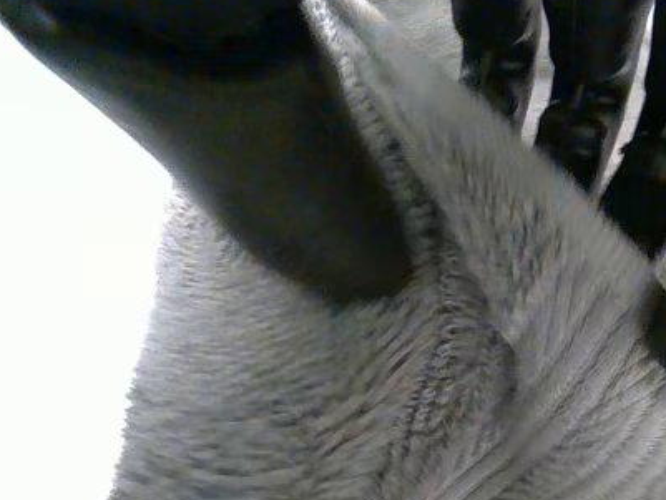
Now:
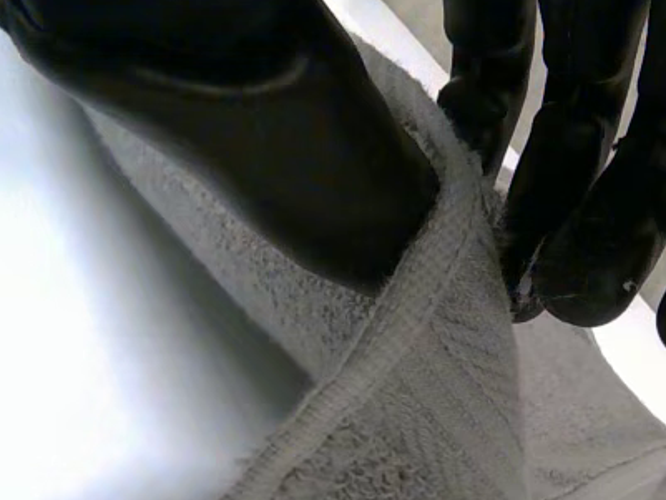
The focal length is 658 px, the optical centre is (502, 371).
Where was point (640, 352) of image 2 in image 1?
out of view
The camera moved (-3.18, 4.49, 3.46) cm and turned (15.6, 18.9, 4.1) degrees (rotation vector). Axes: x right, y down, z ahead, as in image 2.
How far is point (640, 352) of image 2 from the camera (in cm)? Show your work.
Same point in image 1: out of view, so can't triangulate
Depth by eye ≈ 60.0 cm
